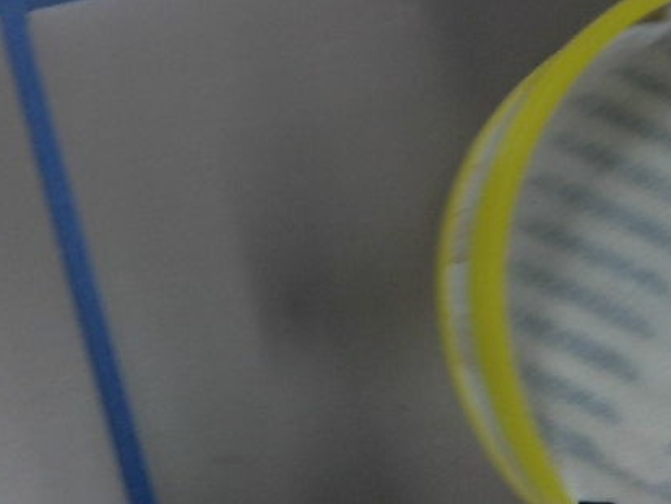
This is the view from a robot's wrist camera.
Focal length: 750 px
(1) camera to the point at x=597, y=399 distance pls
a) 575 mm
b) 56 mm
c) 121 mm
d) 264 mm
Solution: d
(2) what is distance between the point at x=597, y=399 and the point at x=143, y=41
a) 401 mm
b) 207 mm
Solution: b
(3) The point at x=566, y=434 — depth?
a) 262 mm
b) 1026 mm
c) 132 mm
d) 518 mm
Solution: a
